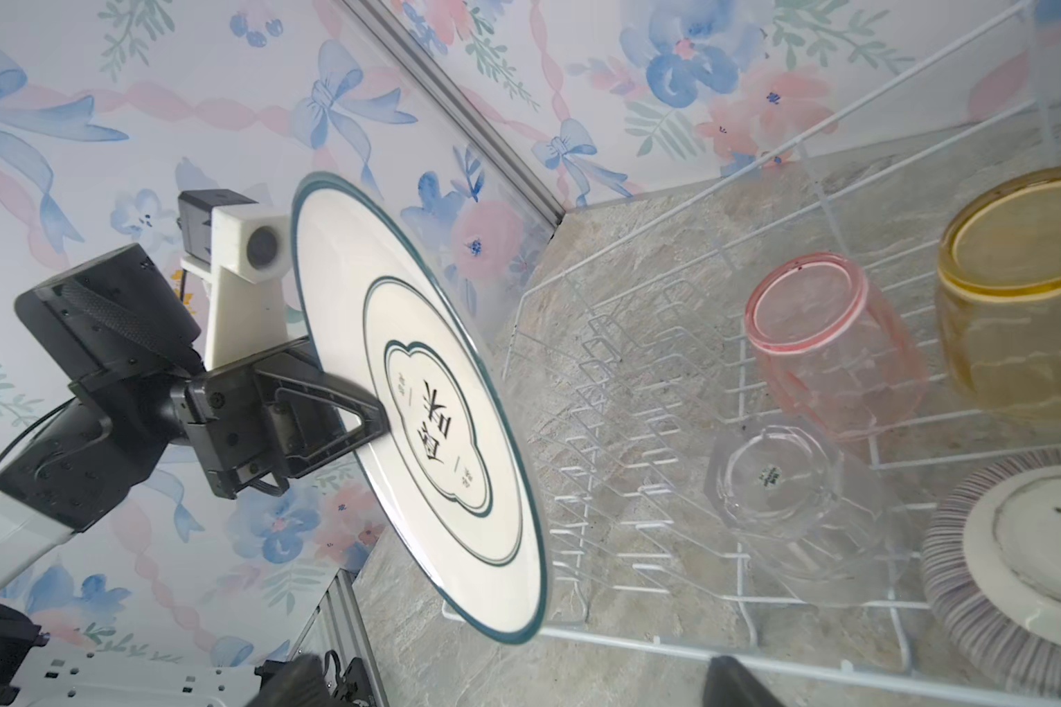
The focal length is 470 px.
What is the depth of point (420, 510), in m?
0.239
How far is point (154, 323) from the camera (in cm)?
27.8
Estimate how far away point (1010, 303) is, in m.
0.198
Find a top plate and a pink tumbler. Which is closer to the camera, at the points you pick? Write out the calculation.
Top plate: at (445, 469), depth ~ 19.9 cm
Pink tumbler: at (842, 365), depth ~ 25.0 cm
Comparison: 19.9 < 25.0
Closer to the camera: top plate
